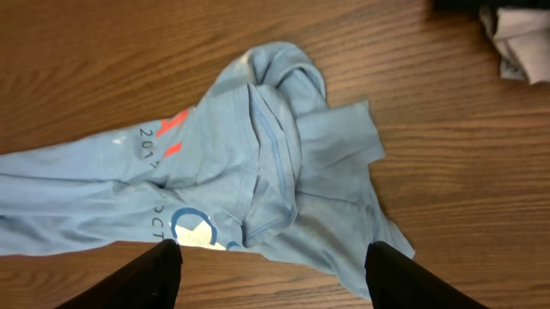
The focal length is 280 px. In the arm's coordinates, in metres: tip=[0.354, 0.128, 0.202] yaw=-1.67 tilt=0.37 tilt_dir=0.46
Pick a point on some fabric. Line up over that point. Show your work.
Fabric: at (237, 176)
Spot straight below the gripper: (312, 166)
Gap right in the image ≈ -0.075 m
Gap up in the image ≈ -0.011 m
Image right, in the arm's axes = (cos(yaw), sin(yaw)) = (cos(-1.67), sin(-1.67)) = (-0.099, -0.995)
Image up, in the arm's axes = (-sin(yaw), cos(yaw)) = (0.995, -0.099)
Move = gap right × image right + gap up × image up = -0.075 × (-0.099, -0.995) + (-0.011) × (0.995, -0.099) = (-0.004, 0.076) m
Target = tip + move = (0.354, 0.128) + (-0.004, 0.076) = (0.350, 0.204) m
Length of the move = √((-0.004)² + 0.076²) = 0.076 m
Already lined up (within 0.02 m)? 0.076 ≥ 0.02, so no
